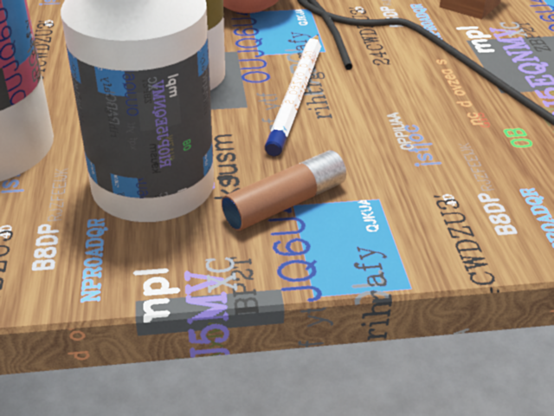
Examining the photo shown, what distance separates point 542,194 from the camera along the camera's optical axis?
406 millimetres

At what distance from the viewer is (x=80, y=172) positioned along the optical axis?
1.361 feet

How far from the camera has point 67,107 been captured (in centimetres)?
46.3

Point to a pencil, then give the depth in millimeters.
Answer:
[293, 99], 457 millimeters

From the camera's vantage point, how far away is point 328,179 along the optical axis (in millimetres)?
394

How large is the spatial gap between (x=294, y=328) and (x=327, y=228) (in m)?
0.06

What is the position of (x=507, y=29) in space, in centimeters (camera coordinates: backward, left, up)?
(-55.1, -16.2, 12.5)

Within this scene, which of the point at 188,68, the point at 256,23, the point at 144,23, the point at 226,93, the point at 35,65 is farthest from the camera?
the point at 256,23

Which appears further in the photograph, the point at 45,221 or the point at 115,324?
the point at 45,221

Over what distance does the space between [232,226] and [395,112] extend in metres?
0.14

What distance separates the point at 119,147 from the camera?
358 mm

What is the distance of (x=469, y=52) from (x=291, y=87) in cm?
13.6

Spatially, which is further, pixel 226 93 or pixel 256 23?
pixel 256 23

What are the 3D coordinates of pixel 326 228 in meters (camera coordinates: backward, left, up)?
(-0.383, -0.024, -0.010)

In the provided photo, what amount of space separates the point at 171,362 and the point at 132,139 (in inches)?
43.67

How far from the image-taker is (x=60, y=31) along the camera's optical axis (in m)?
0.54

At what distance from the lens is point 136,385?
137.2 centimetres

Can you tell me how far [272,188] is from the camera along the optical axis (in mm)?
379
